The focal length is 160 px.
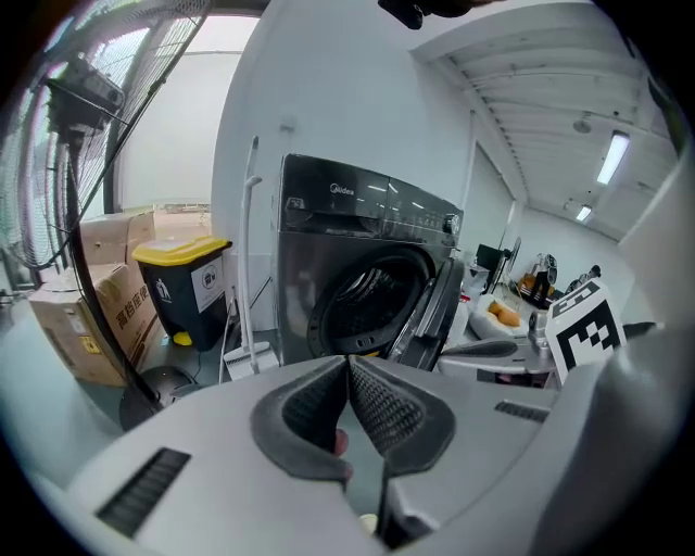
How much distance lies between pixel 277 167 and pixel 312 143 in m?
0.26

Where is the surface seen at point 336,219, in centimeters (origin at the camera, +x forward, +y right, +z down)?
(30.8, -1.8, -10.5)

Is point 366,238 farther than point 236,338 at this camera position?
No

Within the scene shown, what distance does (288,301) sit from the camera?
13.49 inches

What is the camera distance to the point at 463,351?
17.3cm

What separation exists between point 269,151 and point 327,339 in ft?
3.32

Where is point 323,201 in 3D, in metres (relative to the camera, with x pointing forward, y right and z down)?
(0.285, -0.041, -0.134)

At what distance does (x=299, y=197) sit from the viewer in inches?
10.54

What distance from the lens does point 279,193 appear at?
0.26 metres

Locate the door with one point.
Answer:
[434, 308]

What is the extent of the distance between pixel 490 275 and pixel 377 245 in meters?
2.92

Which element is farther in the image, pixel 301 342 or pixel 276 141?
pixel 276 141

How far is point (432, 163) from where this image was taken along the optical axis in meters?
1.30

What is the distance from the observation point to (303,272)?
327mm

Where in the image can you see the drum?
[364,304]

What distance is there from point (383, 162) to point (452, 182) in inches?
40.82

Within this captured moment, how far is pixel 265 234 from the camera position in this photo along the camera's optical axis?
930mm

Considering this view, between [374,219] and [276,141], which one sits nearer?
[374,219]

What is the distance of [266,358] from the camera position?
0.71m
